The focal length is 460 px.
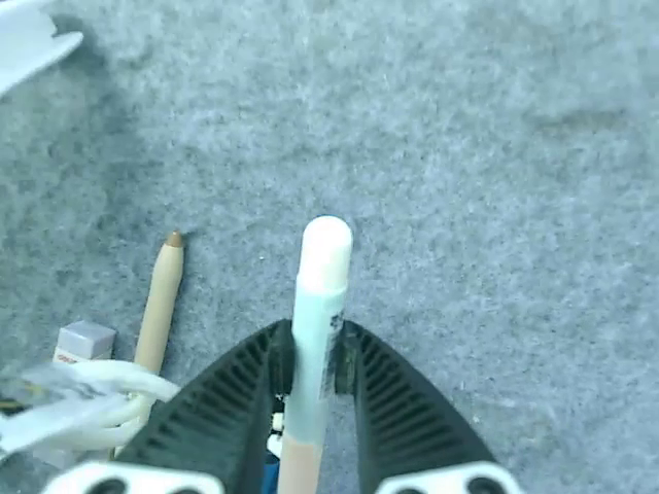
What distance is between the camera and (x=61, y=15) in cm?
18.5

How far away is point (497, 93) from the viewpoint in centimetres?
16.7

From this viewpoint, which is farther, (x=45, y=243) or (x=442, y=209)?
(x=45, y=243)

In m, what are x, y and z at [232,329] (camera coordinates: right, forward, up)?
(-0.045, 0.193, -0.034)

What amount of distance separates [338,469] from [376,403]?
0.115 meters

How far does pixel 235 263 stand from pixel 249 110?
61mm

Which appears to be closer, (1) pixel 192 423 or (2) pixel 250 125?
(1) pixel 192 423

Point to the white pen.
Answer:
(321, 268)

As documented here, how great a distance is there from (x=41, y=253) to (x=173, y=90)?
0.303 ft

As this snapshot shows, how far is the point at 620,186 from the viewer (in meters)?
0.167

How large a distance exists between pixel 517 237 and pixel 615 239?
0.112 ft

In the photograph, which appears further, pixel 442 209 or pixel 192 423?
pixel 442 209

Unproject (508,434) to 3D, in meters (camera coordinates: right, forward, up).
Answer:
(0.065, 0.182, -0.073)

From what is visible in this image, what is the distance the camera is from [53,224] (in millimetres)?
198

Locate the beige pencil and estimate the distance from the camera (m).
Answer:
[160,298], 0.186 m

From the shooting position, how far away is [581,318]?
174mm

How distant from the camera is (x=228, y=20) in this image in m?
0.177

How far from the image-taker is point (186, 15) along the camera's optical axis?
0.179m

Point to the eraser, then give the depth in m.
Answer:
(83, 341), 0.187 m

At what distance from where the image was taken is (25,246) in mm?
202
